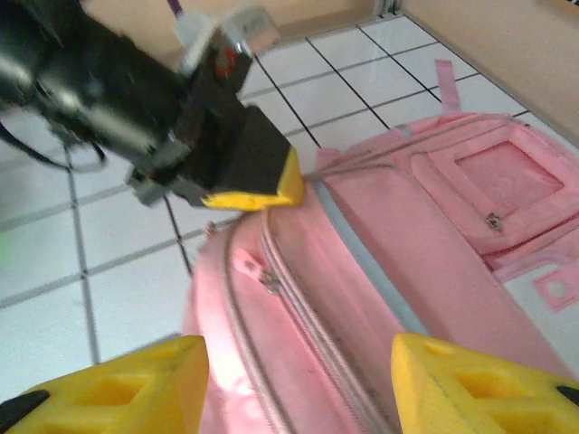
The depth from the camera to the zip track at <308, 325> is twenty centimetres.
